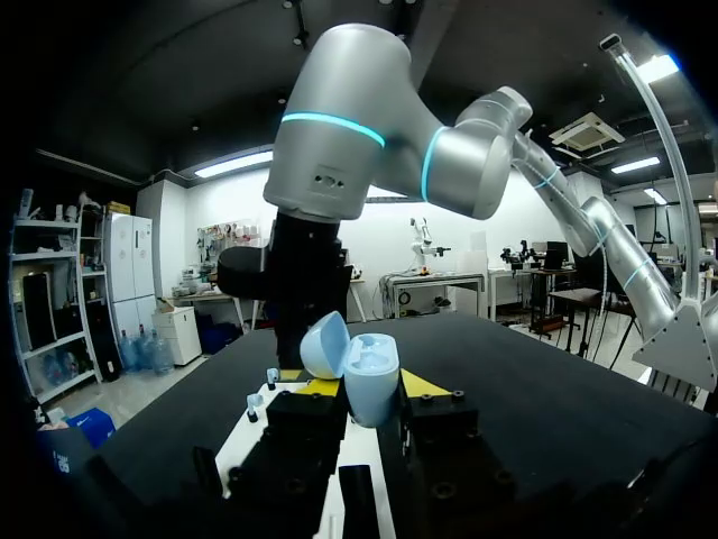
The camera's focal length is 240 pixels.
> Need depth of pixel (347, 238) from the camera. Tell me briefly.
Roughly 304.0cm.
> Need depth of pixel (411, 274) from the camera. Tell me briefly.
Roughly 264.5cm.
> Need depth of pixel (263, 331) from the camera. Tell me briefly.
Roughly 64.1cm.
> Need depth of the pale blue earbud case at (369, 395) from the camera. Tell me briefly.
Roughly 9.6cm.
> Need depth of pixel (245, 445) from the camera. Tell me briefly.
Roughly 16.9cm.
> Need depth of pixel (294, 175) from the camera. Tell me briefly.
Roughly 15.8cm.
